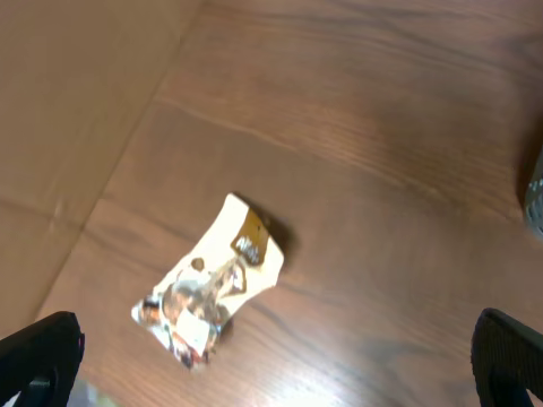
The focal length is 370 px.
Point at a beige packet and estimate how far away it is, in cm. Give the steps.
Location: (231, 266)
Opposite edges: (163, 344), (263, 225)
Apparent size = √((263 − 163)² + (344 − 225)²) = 155 px
Real size ≈ 21.2 cm
Distance from the camera = focal length × real size ÷ apparent size = 370 × 21.2 ÷ 155 = 50.6 cm
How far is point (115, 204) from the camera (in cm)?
62.2
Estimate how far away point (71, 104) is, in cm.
53.2
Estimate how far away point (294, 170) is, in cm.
55.3
